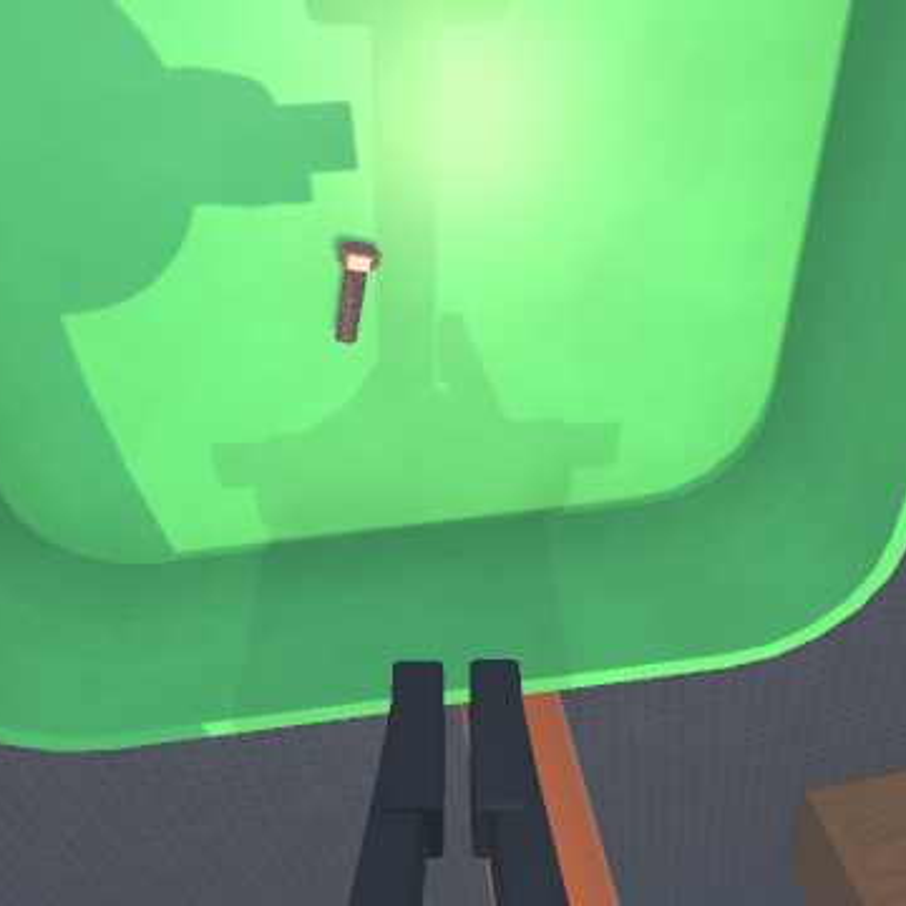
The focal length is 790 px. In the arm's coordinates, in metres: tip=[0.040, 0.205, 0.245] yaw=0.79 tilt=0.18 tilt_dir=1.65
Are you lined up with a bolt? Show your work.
Bolt: at (353, 288)
Going straight down, the gripper lands at: (390, 265)
Offset right in the image ~ -0.013 m
Offset up in the image ~ -0.004 m
Image right, in the arm's axes = (cos(yaw), sin(yaw)) = (cos(0.79), sin(0.79)) = (0.704, 0.710)
Image up, in the arm's axes = (-sin(yaw), cos(yaw)) = (-0.710, 0.704)
Move = offset right * image right + offset up * image up = -0.013 * (0.704, 0.710) + (-0.004) * (-0.710, 0.704) = (-0.006, -0.012) m
New position = tip + move = (0.040, 0.205) + (-0.006, -0.012) = (0.034, 0.193) m
Length of the move = sqrt((-0.006)**2 + (-0.012)**2) = 0.013 m
Lined up (within 0.02 m)? 0.013 < 0.02, so yes
